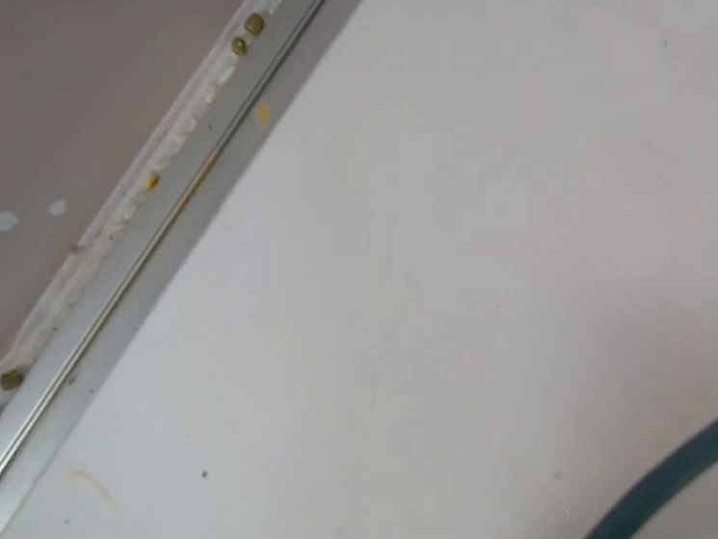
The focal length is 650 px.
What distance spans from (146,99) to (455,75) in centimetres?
11.5

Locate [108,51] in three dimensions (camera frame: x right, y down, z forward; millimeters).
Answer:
(-57, -49, 200)

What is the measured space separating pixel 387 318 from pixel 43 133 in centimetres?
11.9

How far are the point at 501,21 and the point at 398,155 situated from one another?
30 millimetres

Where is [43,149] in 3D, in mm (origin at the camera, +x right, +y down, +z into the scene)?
(-73, -26, 202)

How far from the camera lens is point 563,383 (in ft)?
0.34

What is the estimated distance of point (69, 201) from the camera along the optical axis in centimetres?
21.5

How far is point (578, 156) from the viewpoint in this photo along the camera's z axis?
11.0 cm

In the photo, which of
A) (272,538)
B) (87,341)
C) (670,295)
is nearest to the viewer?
(670,295)

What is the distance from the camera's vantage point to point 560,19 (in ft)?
0.39

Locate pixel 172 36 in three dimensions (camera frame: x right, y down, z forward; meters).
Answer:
(-0.045, -0.057, 0.209)

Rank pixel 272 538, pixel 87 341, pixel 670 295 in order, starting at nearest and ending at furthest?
pixel 670 295 < pixel 272 538 < pixel 87 341

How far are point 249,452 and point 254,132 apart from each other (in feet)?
0.19

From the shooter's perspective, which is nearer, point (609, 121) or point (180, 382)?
point (609, 121)

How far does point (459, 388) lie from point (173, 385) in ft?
0.18

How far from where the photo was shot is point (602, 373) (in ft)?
0.33

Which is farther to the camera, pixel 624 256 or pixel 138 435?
pixel 138 435

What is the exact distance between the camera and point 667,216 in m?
0.10

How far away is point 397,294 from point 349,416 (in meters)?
0.02

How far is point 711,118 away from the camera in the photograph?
0.330 feet

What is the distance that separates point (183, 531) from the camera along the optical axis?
0.422ft

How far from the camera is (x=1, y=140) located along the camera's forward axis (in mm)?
195

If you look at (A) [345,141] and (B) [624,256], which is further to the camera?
(A) [345,141]
